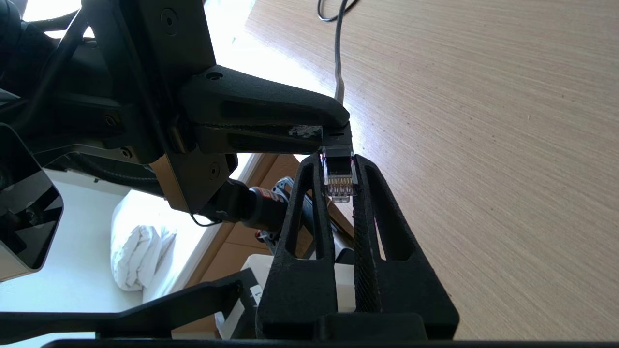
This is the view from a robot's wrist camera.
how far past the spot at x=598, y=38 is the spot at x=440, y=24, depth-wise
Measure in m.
0.142
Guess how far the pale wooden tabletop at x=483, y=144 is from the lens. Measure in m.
0.344
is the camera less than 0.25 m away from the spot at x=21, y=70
Yep.
